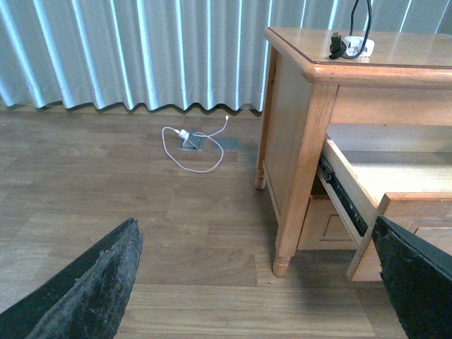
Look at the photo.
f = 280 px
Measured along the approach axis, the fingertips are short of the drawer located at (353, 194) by 24 cm.
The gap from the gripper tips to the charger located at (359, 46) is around 43 cm.
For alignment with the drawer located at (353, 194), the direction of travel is right.
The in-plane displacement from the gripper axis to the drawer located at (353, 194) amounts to 17 cm to the right and 15 cm down.
